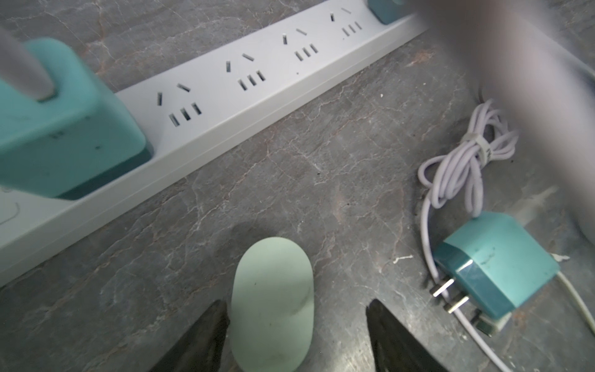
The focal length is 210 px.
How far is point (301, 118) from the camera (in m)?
0.158
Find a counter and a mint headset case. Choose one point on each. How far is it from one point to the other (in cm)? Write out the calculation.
Counter: at (322, 180), depth ~ 14.7 cm
Mint headset case: at (271, 300), depth ~ 9.7 cm
Gap across the image ~ 6.2 cm
Depth gap = 14.7 - 9.7 = 5.0 cm
Straight-line distance = sqrt(gap across the image**2 + depth gap**2) = sqrt(6.2**2 + 5.0**2) = 8.0 cm
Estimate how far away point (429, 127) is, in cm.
17.5
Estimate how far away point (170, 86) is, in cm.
11.4
